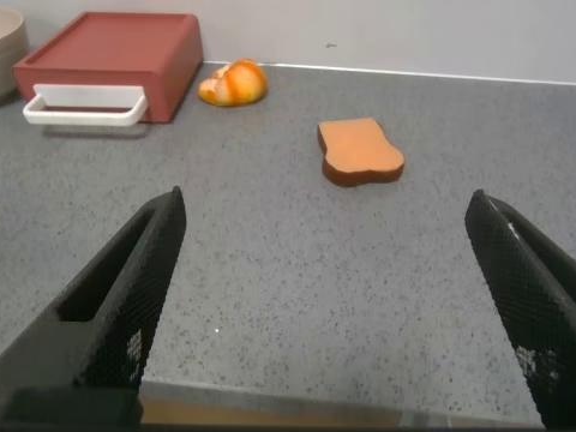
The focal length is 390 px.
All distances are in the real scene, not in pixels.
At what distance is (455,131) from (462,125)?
1.7cm

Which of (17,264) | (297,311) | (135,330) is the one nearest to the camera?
(135,330)

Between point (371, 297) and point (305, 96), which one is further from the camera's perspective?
point (305, 96)

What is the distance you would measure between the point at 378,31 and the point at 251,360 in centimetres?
49.0

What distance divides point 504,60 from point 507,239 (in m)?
0.560

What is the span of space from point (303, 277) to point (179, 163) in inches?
7.50

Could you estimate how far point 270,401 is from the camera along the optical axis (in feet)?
0.792

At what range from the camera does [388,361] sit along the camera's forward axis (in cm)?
25.4

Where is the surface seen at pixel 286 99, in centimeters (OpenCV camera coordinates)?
(-0.2, -14.8, 49.7)

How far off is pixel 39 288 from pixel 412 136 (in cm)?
38.5

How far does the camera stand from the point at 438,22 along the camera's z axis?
0.530 metres

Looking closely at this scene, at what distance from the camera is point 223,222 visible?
0.347 m

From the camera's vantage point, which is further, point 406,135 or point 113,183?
point 406,135

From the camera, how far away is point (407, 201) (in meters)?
0.360

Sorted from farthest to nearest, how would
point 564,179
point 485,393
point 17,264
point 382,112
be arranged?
point 382,112, point 564,179, point 17,264, point 485,393

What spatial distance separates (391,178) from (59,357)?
34.3 centimetres

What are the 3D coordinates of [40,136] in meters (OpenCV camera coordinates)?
(-0.279, -0.090, 0.443)

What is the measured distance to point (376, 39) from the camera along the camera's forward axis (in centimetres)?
56.1

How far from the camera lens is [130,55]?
476mm

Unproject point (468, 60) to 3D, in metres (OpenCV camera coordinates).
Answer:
(0.260, -0.224, 0.555)

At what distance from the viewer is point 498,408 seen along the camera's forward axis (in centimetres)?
23.2

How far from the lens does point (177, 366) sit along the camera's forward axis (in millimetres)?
256

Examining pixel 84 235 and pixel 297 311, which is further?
pixel 84 235
